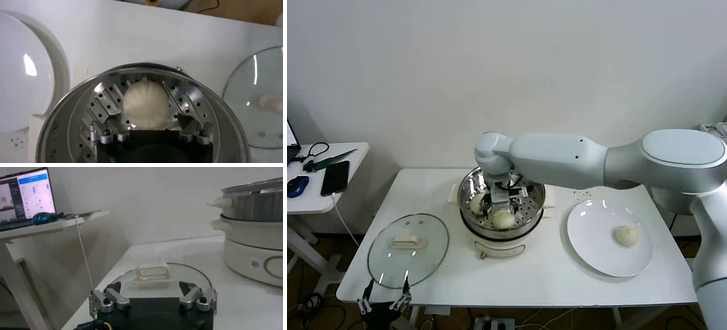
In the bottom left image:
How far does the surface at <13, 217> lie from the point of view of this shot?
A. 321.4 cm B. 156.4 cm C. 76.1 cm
C

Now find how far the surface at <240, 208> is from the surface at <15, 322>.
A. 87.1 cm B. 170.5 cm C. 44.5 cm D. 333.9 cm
B

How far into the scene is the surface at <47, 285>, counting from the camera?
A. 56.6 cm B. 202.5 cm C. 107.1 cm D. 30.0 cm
C

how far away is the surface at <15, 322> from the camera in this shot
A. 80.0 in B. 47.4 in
B

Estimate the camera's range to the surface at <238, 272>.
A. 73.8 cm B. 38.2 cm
B

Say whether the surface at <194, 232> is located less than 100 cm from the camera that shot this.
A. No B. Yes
B

